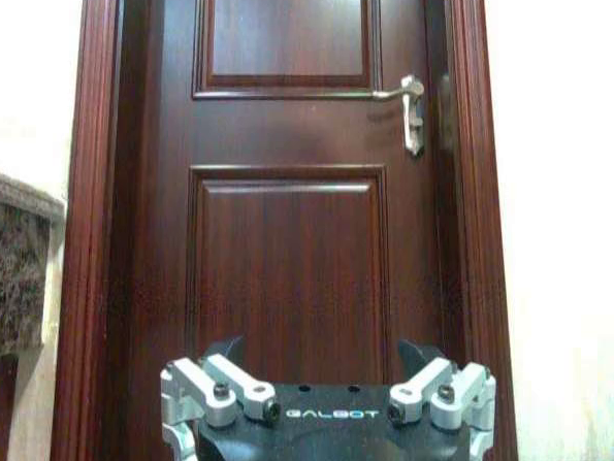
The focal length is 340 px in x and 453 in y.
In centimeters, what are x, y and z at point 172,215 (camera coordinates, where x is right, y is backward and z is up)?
(-29.4, -73.4, 2.5)

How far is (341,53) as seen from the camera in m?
0.80

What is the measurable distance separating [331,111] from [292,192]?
17.0 centimetres

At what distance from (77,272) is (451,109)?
0.76 meters

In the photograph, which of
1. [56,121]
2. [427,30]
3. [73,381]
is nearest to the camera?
[73,381]

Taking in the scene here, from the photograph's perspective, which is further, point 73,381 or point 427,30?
point 427,30

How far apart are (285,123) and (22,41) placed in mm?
544

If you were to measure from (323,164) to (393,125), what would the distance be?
17.8 cm

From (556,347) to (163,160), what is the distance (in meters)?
0.84

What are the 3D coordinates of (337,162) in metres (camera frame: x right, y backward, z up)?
(0.070, -0.762, 0.115)

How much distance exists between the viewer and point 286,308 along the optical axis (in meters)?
0.72

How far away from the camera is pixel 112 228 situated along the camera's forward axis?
64.4 centimetres

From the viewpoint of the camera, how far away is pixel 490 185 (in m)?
0.64

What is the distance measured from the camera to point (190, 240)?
0.73 meters

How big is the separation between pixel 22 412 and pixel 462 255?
82.9cm

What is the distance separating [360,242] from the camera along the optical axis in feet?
2.43

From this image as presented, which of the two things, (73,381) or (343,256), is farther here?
(343,256)

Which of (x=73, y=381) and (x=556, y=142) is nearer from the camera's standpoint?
(x=73, y=381)

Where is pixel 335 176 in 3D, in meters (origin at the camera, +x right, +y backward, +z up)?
(0.065, -0.758, 0.090)

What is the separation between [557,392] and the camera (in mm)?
601

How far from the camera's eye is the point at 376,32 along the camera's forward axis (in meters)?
0.81

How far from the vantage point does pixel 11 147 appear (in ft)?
2.07

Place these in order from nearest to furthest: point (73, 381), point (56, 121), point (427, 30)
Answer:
point (73, 381), point (56, 121), point (427, 30)
